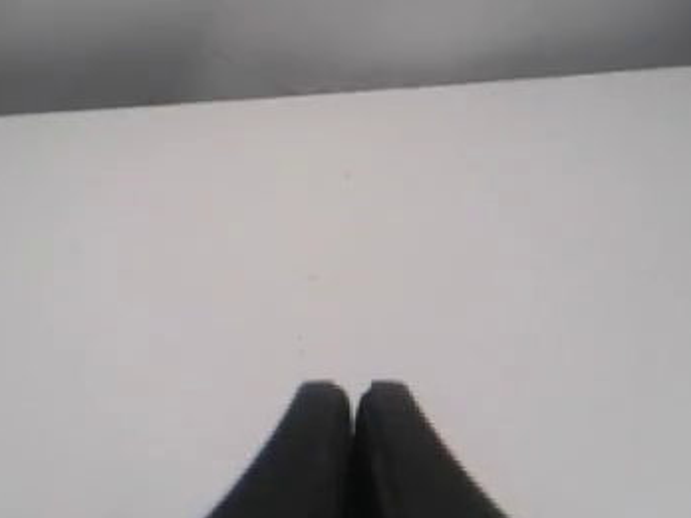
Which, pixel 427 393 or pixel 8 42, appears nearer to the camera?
pixel 427 393

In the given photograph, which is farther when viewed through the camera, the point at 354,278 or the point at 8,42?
the point at 8,42

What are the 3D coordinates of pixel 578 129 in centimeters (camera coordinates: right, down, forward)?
(14.8, -8.2, 61.9)

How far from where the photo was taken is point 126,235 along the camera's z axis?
53.4 centimetres

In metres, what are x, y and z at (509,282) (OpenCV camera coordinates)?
(0.080, 0.012, 0.478)

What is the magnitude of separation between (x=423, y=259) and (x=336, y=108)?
7.97 inches

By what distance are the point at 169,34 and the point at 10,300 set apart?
304 millimetres

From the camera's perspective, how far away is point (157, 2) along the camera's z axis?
2.327 feet

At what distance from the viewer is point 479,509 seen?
8.7 cm

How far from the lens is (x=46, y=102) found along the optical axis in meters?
0.747

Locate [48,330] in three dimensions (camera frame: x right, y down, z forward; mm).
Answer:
(-140, 34, 463)

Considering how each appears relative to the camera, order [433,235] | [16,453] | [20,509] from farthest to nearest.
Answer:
[433,235] → [16,453] → [20,509]

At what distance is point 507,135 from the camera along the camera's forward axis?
0.616 metres

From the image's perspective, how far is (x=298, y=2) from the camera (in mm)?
711

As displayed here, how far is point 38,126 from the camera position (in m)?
0.664

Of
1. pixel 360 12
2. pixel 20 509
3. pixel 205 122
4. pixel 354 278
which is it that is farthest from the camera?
pixel 360 12

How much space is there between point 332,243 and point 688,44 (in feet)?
1.224

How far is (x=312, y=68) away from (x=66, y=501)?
0.444m

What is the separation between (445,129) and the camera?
630 millimetres

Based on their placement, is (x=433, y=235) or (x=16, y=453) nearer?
(x=16, y=453)

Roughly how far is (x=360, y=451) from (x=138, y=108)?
2.017 ft

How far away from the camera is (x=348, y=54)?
733 millimetres

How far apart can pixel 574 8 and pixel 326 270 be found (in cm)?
34.2
